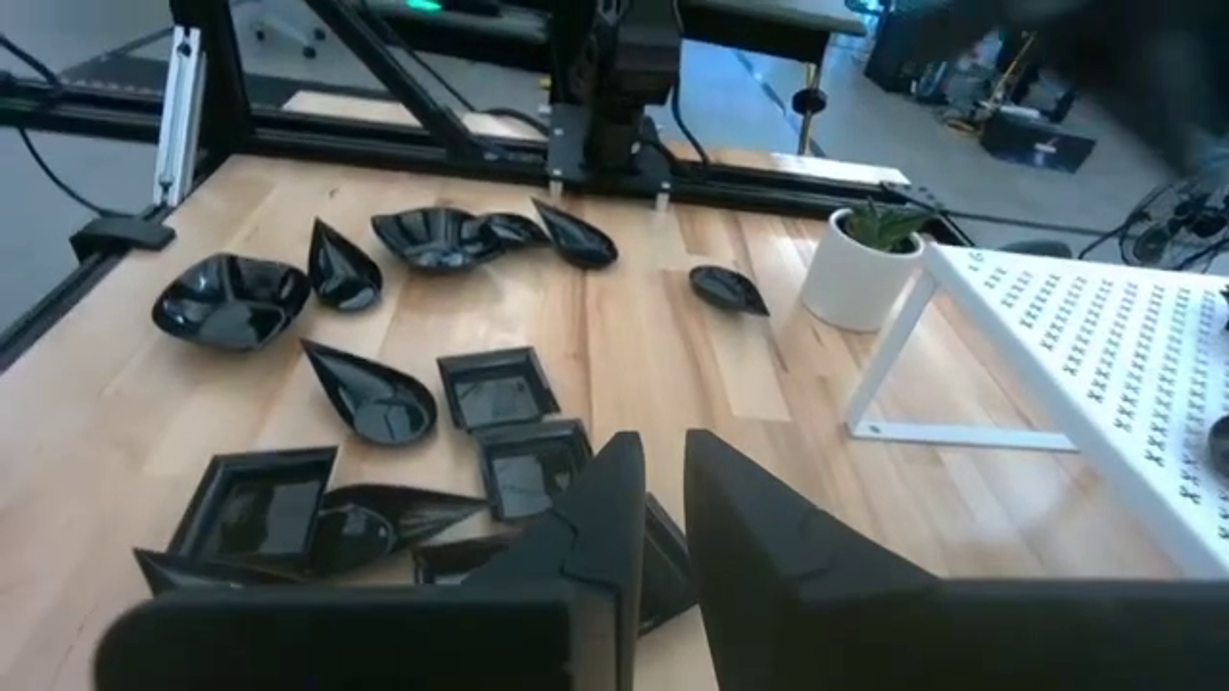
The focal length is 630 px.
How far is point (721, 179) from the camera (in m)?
0.675
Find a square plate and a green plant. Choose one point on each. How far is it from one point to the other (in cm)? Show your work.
Square plate: at (496, 390), depth ≈ 38.5 cm
Green plant: at (876, 227), depth ≈ 48.3 cm
Gap in the image plane ≈ 30.3 cm
Depth gap = 48.3 - 38.5 = 9.8 cm
Distance = sqrt(gap in the image plane^2 + depth gap^2) = sqrt(30.3^2 + 9.8^2) = 31.8 cm
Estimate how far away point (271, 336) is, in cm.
38.5
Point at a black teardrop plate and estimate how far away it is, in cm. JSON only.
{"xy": [381, 400], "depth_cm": 35.9}
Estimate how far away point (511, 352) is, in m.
0.407
